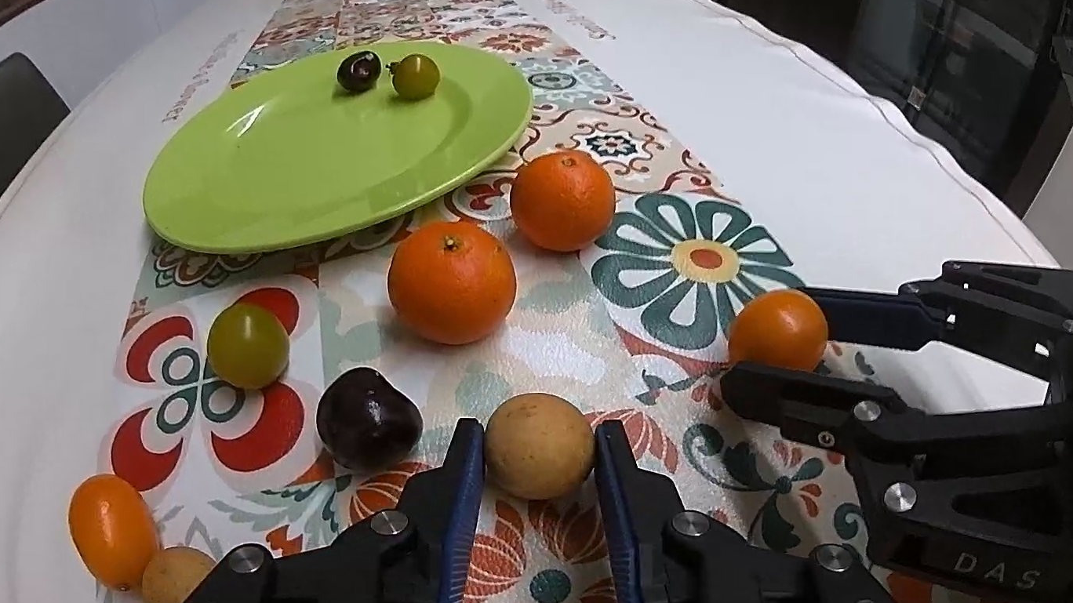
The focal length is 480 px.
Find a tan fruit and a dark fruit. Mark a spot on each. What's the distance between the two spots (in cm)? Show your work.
Tan fruit: pixel (538, 444), depth ≈ 11.0 cm
Dark fruit: pixel (359, 72), depth ≈ 26.3 cm
Gap across the image ≈ 21.4 cm
Depth gap = 26.3 − 11.0 = 15.3 cm
Straight-line distance = √(gap across the image² + depth gap²) = √(21.4² + 15.3²) = 26.3 cm
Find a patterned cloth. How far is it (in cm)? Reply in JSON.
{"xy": [702, 256], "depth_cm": 19.1}
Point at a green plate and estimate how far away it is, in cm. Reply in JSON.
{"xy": [270, 185], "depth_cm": 20.9}
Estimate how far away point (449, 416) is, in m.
0.142
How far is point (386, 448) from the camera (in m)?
0.118
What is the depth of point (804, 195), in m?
0.231
